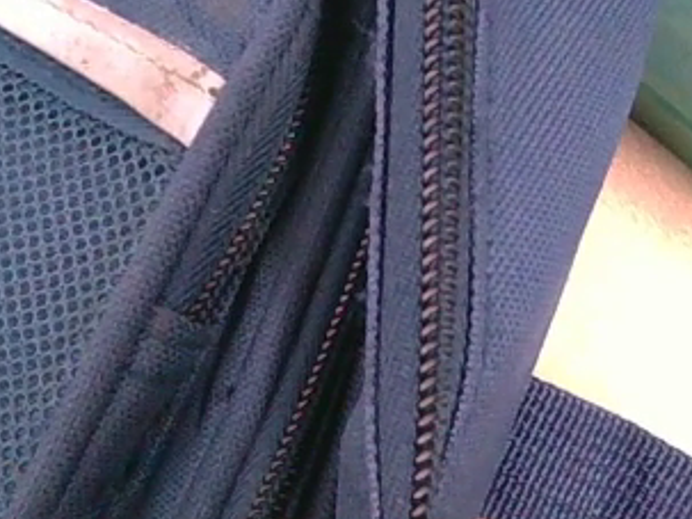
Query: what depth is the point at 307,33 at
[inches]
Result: 6 inches.
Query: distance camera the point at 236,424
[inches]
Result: 5 inches.
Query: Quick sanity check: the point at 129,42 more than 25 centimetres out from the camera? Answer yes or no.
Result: No.
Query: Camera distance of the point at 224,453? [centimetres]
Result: 14 centimetres.
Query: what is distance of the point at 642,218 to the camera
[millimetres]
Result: 171 millimetres.
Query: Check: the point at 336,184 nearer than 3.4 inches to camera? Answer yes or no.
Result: No.
